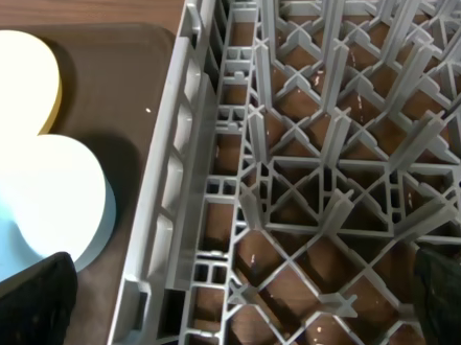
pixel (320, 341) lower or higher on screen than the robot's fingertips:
lower
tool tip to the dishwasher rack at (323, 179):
18.8 cm
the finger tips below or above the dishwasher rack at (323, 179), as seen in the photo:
below
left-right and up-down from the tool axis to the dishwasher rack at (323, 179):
right 6.8 cm, down 5.7 cm
